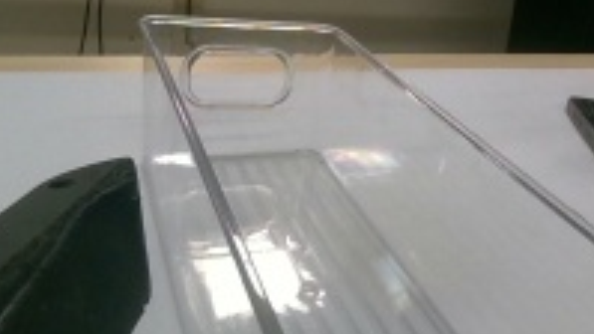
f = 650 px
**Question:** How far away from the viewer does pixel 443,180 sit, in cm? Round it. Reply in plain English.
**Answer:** The distance between the lens and pixel 443,180 is 24 cm.

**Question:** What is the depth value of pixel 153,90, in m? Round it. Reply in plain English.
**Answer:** Looking through the camera, pixel 153,90 is about 0.26 m away.

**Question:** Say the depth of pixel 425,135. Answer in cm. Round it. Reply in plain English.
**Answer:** The camera sees pixel 425,135 at a depth of 25 cm.

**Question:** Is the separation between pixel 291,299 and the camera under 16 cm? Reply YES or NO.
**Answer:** NO

